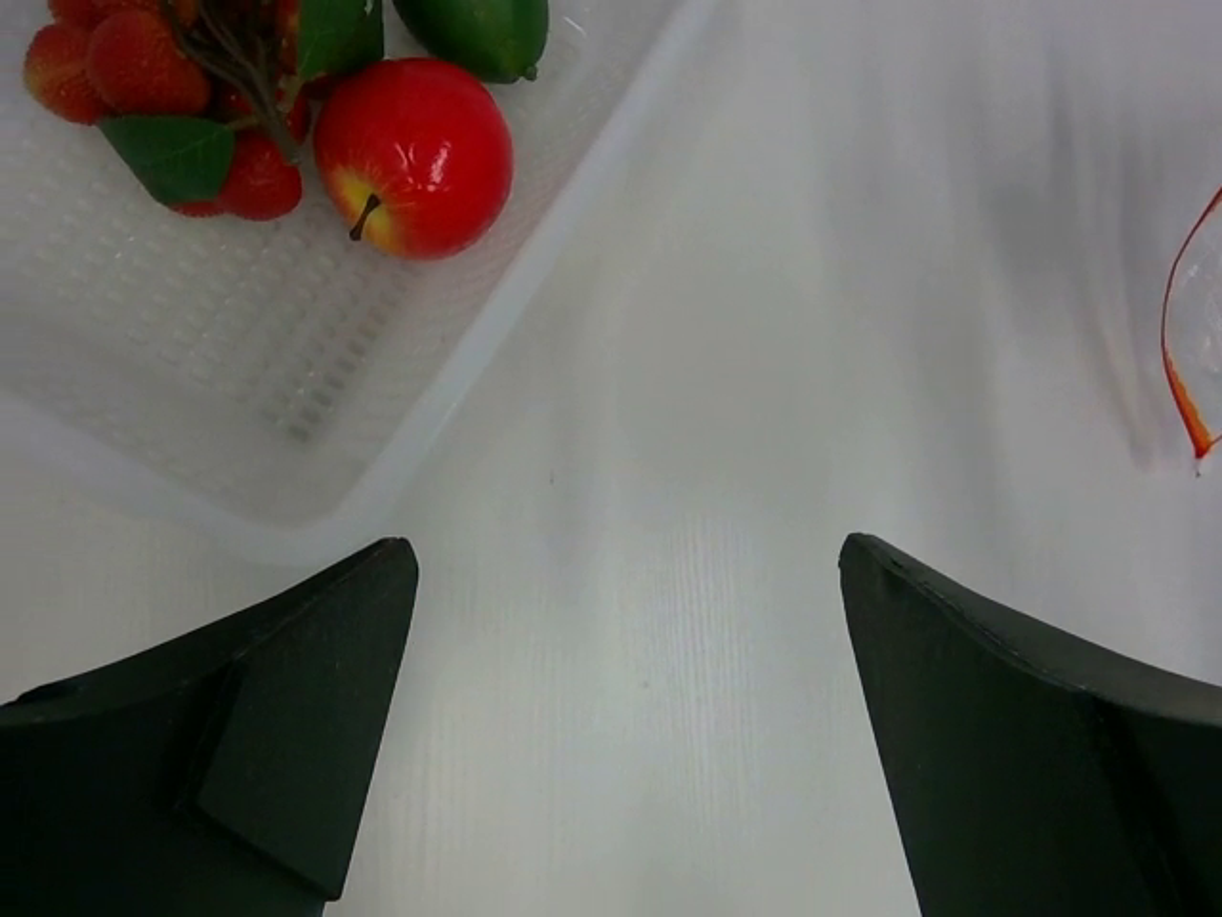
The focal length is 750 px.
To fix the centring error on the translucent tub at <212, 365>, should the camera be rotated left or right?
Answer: Left.
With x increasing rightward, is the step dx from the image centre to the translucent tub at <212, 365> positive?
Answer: No.
